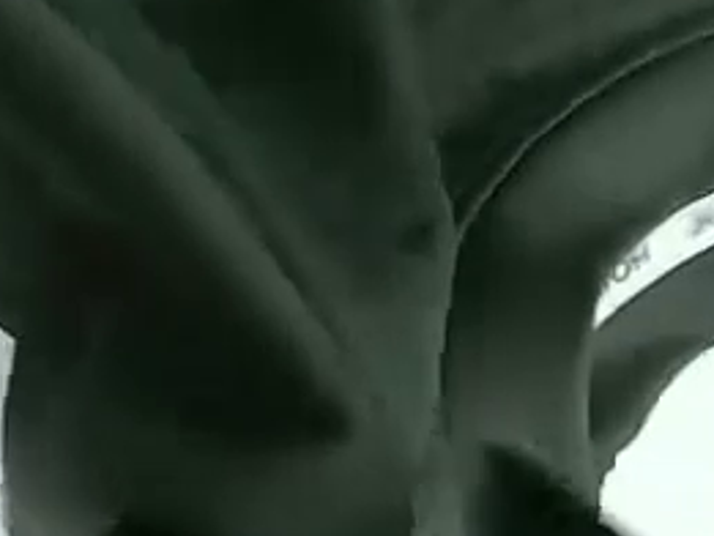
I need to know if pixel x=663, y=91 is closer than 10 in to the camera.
yes
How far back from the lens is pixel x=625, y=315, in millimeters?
174 mm
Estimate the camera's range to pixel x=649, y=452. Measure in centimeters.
19.1 cm
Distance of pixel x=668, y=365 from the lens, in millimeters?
179 mm
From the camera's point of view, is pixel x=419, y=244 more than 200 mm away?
no
